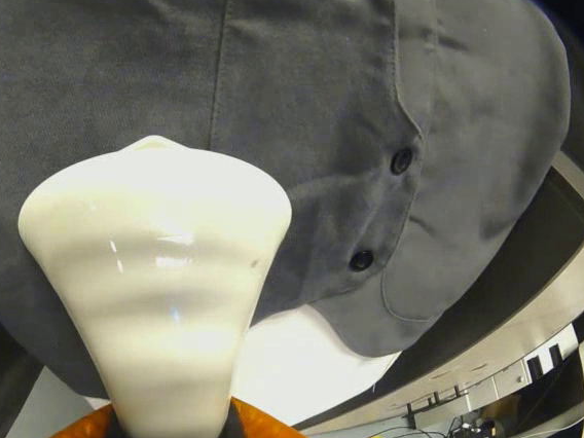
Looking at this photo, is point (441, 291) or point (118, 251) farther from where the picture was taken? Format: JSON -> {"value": "point (441, 291)"}
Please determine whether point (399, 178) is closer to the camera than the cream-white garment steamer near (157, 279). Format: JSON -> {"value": false}
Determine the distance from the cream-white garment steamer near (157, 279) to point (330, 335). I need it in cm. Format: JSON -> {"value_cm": 21.1}
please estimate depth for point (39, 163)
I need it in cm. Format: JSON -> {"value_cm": 10.4}
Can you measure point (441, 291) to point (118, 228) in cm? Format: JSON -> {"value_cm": 26.2}
